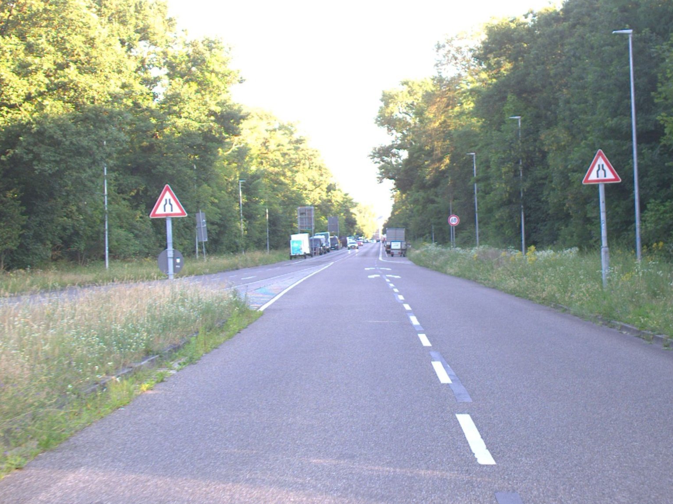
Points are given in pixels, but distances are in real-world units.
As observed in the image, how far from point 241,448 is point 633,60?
47.1m

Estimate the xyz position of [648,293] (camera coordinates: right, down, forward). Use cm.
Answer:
(580, 76, 2791)

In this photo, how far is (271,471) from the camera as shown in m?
10.0

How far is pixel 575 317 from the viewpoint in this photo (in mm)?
31026

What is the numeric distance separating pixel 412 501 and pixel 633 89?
4752 cm

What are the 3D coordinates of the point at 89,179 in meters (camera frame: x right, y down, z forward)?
(-12.51, -3.69, 75.83)

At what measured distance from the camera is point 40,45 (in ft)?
244

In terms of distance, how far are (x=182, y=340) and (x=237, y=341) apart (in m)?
2.70

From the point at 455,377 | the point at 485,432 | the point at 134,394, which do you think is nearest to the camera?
the point at 485,432

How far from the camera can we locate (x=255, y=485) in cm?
941

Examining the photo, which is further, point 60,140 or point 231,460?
point 60,140

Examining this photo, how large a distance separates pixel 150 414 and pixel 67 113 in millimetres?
60335

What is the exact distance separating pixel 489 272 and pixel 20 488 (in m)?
48.8

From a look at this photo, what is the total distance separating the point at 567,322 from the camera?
2929cm

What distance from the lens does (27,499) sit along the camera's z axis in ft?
29.2

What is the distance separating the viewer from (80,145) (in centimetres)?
7359

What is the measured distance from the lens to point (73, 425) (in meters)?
11.1

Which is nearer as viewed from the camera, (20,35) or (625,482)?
(625,482)

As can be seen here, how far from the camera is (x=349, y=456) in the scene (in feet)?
35.0

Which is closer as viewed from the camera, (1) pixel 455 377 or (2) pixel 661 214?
(1) pixel 455 377

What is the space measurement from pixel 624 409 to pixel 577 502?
204 inches

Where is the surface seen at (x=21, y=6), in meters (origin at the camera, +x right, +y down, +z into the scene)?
(-15.99, -12.36, 75.65)

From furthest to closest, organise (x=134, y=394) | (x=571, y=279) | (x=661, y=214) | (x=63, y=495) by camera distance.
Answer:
(x=661, y=214) → (x=571, y=279) → (x=134, y=394) → (x=63, y=495)
